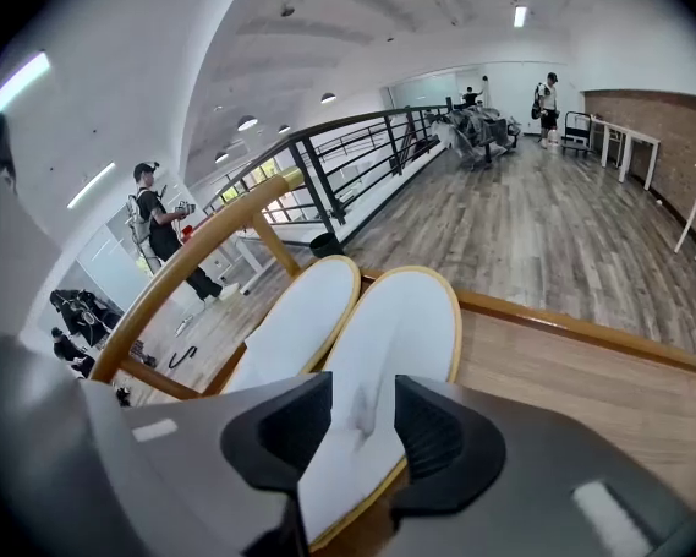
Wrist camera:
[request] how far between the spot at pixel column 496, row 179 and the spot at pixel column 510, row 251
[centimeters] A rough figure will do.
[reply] Around 143 centimeters, point to point.
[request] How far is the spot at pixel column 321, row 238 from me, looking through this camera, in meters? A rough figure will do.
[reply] Around 1.44 meters.
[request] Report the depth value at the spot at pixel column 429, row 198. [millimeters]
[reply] The camera is 1782 millimeters from the spot at pixel column 429, row 198.
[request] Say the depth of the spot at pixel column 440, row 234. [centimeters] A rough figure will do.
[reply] 129 centimeters from the camera.
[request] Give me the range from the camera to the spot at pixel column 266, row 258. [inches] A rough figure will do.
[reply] Maybe 87 inches.
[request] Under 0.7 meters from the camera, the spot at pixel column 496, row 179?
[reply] No.
